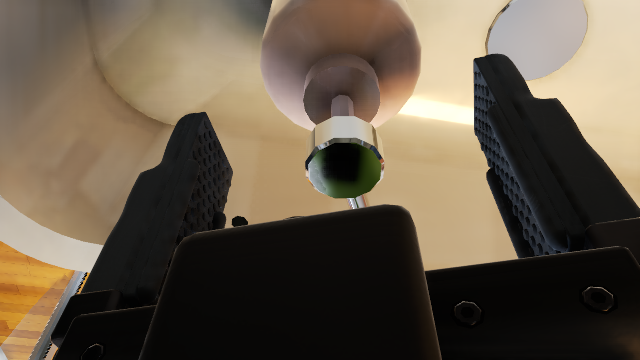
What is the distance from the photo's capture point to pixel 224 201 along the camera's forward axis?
0.515 feet

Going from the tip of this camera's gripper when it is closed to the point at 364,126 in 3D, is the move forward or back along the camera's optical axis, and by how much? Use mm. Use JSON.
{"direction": "back", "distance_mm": 22}

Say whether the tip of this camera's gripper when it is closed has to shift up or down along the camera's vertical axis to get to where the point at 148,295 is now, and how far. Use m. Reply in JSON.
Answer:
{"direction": "down", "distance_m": 0.046}

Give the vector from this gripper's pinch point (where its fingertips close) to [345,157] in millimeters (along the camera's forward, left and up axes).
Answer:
(-26, 0, -14)

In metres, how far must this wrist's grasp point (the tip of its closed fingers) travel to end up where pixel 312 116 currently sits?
0.016

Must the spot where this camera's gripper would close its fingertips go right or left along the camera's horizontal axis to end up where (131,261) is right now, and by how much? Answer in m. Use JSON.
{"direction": "left", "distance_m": 0.051}

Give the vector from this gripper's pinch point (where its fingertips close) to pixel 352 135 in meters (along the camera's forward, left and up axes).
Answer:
(-0.029, -0.002, -0.008)

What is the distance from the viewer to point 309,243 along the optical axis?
0.054 metres

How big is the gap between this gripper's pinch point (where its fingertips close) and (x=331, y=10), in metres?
0.040

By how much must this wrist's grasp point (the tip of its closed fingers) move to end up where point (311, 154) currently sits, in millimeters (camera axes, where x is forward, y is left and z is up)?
(-26, 10, -13)

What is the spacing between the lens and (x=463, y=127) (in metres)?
0.316

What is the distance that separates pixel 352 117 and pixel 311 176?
2.1 cm

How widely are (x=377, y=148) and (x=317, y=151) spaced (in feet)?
0.057

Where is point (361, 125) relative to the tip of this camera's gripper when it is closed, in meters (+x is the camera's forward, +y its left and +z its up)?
(-0.023, -0.005, -0.005)

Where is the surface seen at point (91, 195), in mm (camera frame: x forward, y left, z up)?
(255, 128, -9)

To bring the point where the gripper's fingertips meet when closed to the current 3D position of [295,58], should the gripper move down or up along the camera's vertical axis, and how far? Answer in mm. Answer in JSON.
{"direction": "up", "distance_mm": 25}

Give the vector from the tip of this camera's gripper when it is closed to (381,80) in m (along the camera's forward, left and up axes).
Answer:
(0.014, -0.016, 0.017)

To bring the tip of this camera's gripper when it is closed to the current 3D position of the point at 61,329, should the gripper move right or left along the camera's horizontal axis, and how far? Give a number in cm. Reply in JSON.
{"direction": "left", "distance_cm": 6.0}

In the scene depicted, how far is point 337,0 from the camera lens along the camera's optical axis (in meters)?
0.161
